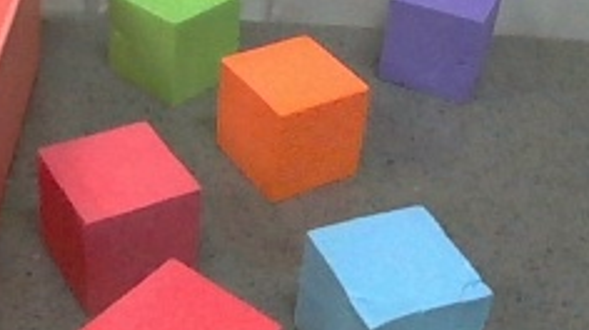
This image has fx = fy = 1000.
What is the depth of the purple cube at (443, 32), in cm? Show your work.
Physical size ≈ 6.4 cm
Edge pixels: (389, 18), (488, 45)
Size in pixels = √((488 − 389)² + (45 − 18)²) = 103 px
Depth = focal length × physical size / size in pixels = 1000 × 6.4 / 103 = 62.1 cm
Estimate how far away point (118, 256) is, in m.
0.46
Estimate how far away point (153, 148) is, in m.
0.49
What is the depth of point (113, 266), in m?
0.47
